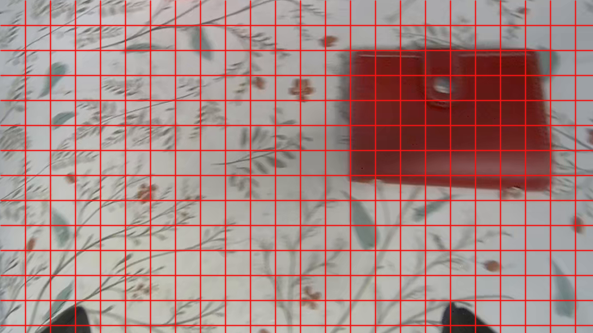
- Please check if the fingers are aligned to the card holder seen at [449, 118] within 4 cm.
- No
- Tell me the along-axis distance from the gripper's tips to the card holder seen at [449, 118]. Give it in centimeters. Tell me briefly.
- 12.1 cm more.
